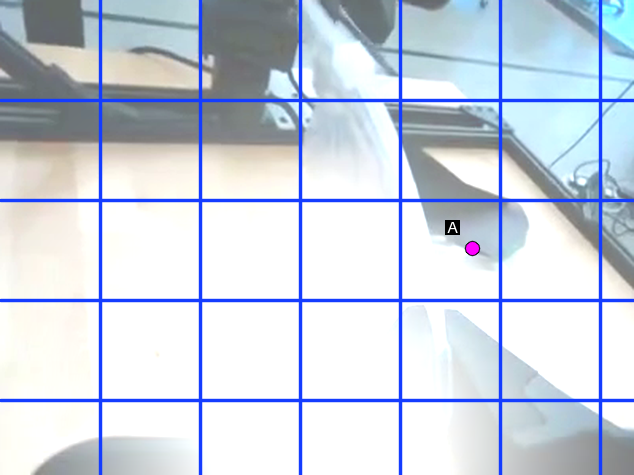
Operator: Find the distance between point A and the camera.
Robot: 493 millimetres
